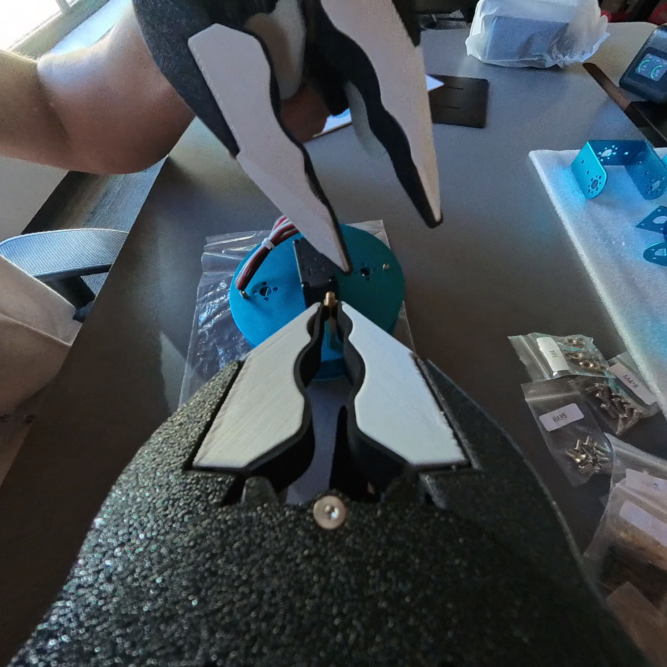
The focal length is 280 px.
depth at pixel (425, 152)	115 mm.
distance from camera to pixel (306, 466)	77 mm.
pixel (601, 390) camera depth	193 mm.
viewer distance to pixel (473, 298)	235 mm.
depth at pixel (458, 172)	315 mm.
